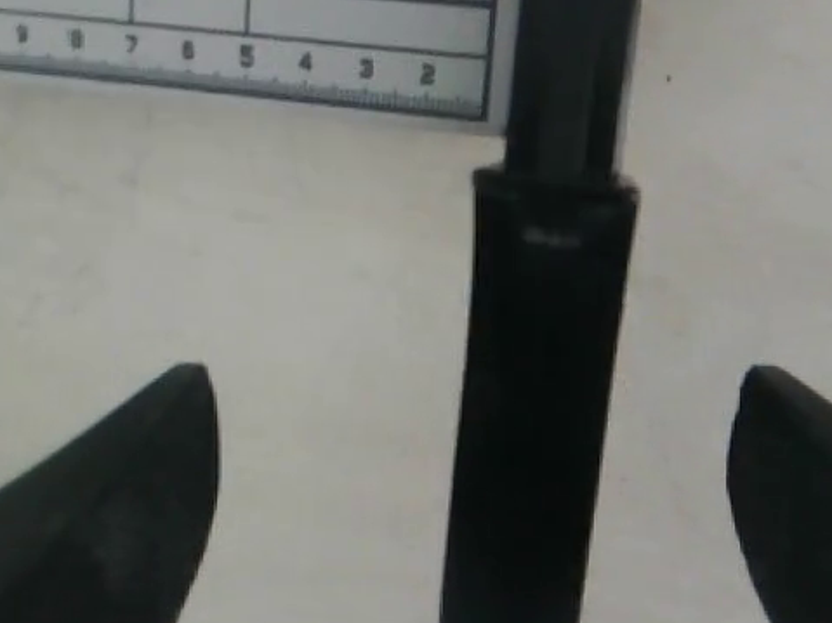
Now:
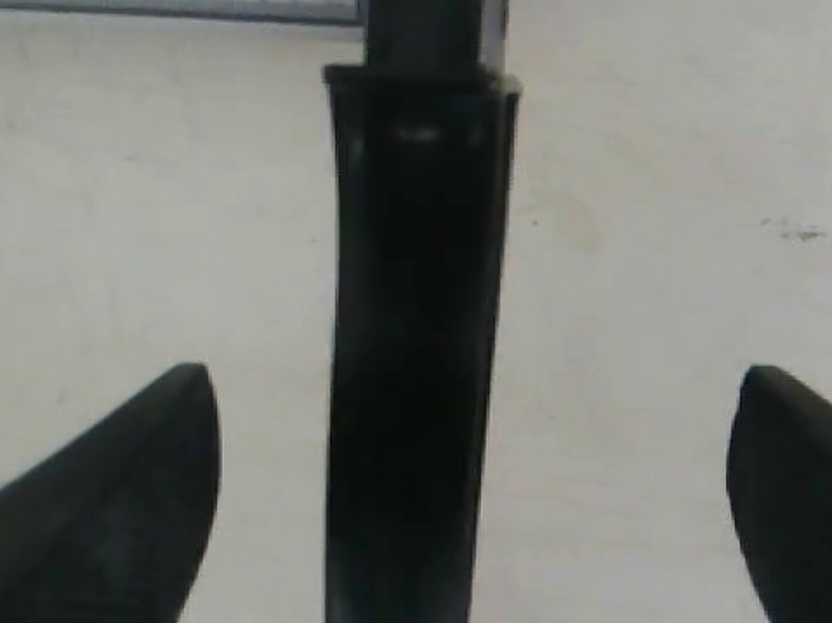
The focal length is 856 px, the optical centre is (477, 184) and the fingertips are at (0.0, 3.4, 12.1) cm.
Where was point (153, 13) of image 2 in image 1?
[292, 98]
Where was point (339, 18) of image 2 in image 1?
[464, 113]
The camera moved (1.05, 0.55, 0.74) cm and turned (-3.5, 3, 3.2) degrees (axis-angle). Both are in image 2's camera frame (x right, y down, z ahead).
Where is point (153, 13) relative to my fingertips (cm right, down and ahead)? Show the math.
In image 1: (292, 98)
Lens distortion: small
Corrected for the turn = (292, 98) rotated by (3.5, -3, -3.2) degrees = (237, 55)
Disparity in x = 237 - 153 = 84 px
Pixels from centre = 237 - 477 = -240 px
Depth = (focal length * move right - pixels from centre * move ahead) / disparity = (856 * 1.05 - (-240) * 0.74) / 84 = (898.8 - (-177.6)) / 84 = 1076.4 / 84 = 12.8 cm
Right of the camera = (x - centre x) * depth / focal length = (153 - 477) * 12.8 / 856 = -4.8 cm
Down from the camera = (y - centre y) * depth / focal length = (13 - 184) * 12.8 / 856 = -2.6 cm
Offset = (right, down, depth) - fingertips = (-4.8, -2.6, 12.8) - (0.0, 3.4, 12.1) = (-4.8, -6.0, 0.7) cm
Between the fingers? no
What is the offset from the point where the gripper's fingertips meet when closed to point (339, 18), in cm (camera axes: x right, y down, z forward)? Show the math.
In image 1: (464, 113)
Lens distortion: small
Corrected for the turn = (464, 113) rotated by (3.5, -3, -3.2) degrees = (413, 62)
Disparity in x = 413 - 339 = 74 px
Pixels from centre = 413 - 477 = -64 px
Depth = (focal length * move right - pixels from centre * move ahead) / disparity = (856 * 1.05 - (-64) * 0.74) / 74 = (898.8 - (-47.36)) / 74 = 946.16 / 74 = 12.8 cm
Right of the camera = (x - centre x) * depth / focal length = (339 - 477) * 12.8 / 856 = -2.1 cm
Down from the camera = (y - centre y) * depth / focal length = (18 - 184) * 12.8 / 856 = -2.5 cm
Offset = (right, down, depth) - fingertips = (-2.1, -2.5, 12.8) - (0.0, 3.4, 12.1) = (-2.1, -5.9, 0.7) cm
Between the fingers? no
